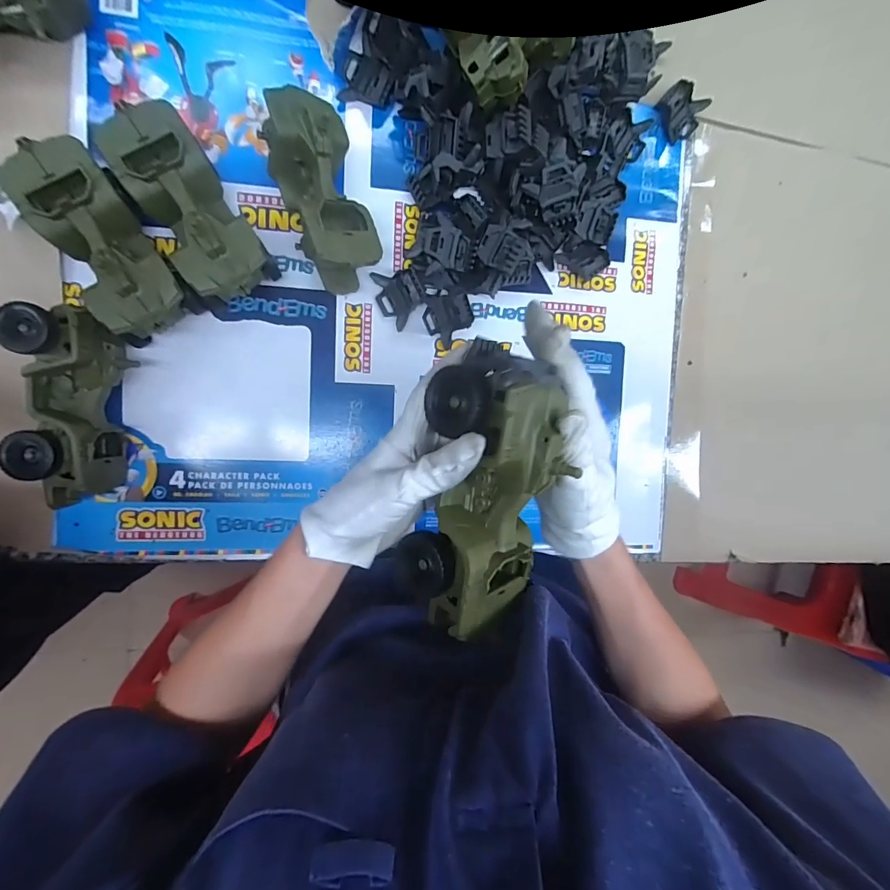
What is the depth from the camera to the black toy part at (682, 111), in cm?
52.9
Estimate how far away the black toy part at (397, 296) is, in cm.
48.8
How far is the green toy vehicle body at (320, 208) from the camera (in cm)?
45.0
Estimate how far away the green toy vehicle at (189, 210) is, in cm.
43.1
